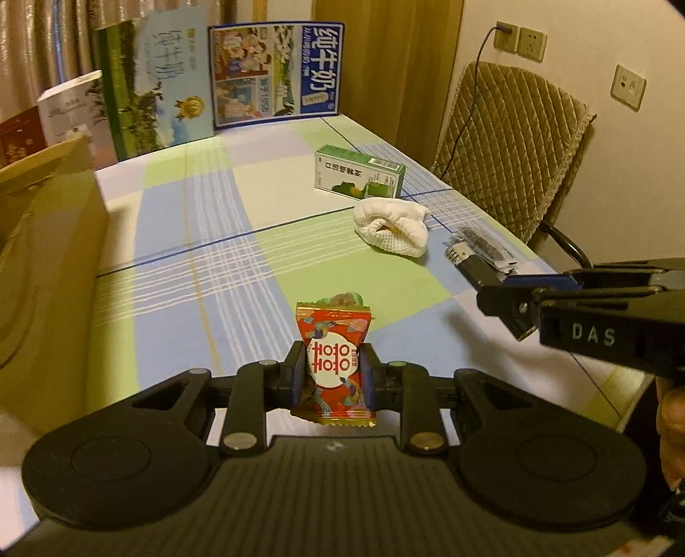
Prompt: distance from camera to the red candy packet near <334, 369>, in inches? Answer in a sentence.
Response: The red candy packet near <334, 369> is at a depth of 5.7 in.

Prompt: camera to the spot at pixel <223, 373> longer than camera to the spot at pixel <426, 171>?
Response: No

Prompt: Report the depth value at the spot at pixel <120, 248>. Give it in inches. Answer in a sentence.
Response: From the look of it, the spot at pixel <120, 248> is 12.8 in from the camera.

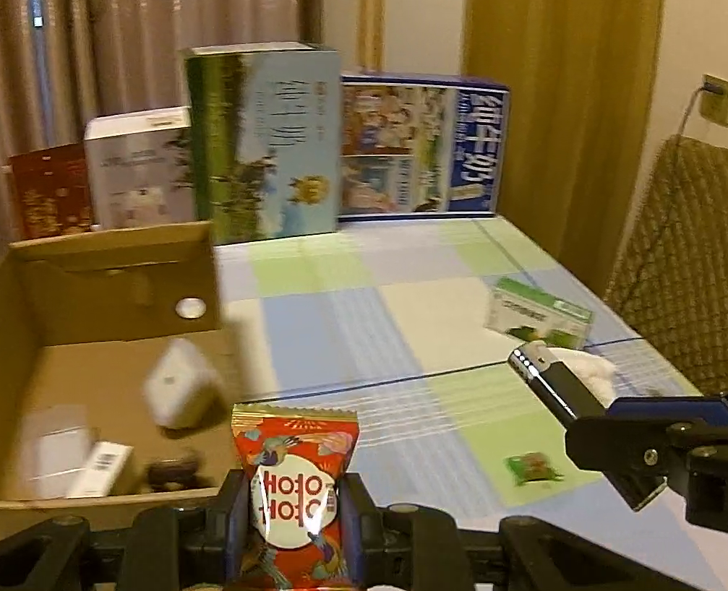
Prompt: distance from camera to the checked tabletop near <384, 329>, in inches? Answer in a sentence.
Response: The checked tabletop near <384, 329> is at a depth of 23.8 in.

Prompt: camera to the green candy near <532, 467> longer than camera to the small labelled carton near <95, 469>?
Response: Yes

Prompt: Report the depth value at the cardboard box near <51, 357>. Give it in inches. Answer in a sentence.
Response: From the look of it, the cardboard box near <51, 357> is 19.7 in from the camera.

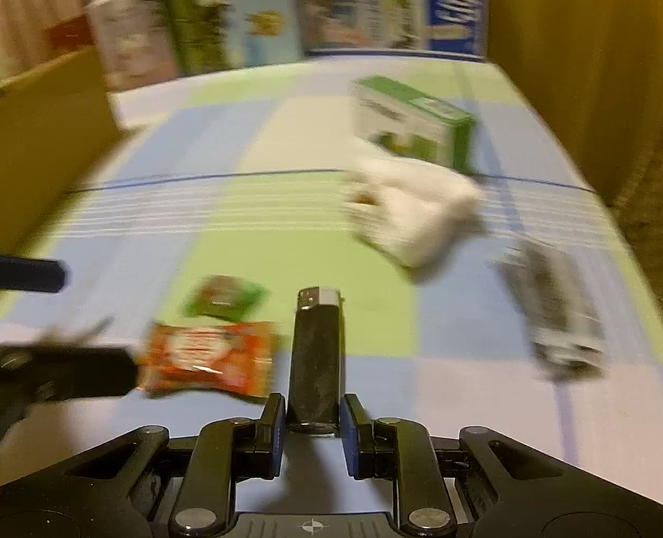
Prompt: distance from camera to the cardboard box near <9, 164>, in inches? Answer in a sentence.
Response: The cardboard box near <9, 164> is at a depth of 10.6 in.

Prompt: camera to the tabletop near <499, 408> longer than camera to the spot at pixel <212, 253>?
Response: No

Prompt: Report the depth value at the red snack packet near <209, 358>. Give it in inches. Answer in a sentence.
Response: From the look of it, the red snack packet near <209, 358> is 7.1 in from the camera.

